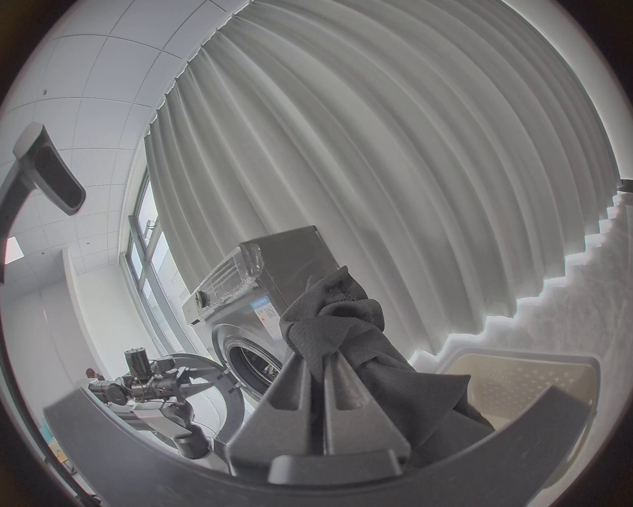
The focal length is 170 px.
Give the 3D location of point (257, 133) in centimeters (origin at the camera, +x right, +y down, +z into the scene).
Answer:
(-28.6, -57.4, 69.3)

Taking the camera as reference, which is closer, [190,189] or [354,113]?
[354,113]

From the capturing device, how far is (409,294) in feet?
2.099

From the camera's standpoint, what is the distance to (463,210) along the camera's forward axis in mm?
529

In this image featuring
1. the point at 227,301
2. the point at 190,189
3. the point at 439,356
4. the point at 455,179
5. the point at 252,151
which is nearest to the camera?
the point at 227,301

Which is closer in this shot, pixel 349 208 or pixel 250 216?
pixel 349 208

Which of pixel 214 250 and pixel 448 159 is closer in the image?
pixel 448 159

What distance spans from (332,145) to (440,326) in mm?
932

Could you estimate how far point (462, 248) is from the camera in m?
0.542

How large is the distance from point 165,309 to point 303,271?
9.437 feet

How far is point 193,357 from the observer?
51.5cm

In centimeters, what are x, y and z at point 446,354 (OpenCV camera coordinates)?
(60.8, 47.8, 61.3)

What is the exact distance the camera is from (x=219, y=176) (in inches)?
35.43

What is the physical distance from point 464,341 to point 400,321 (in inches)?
13.73

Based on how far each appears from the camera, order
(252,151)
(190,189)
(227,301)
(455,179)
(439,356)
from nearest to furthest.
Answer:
(227,301)
(455,179)
(439,356)
(252,151)
(190,189)

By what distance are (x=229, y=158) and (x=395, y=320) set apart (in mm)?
1272

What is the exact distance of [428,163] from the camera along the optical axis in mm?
545

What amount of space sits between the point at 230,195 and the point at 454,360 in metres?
1.424

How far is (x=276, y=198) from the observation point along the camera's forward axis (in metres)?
0.810

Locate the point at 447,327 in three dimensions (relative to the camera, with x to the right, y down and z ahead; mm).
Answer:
(638, 362, 671)

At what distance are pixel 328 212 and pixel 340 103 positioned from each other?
47.4cm

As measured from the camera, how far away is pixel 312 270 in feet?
1.778

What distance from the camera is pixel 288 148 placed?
71.4cm
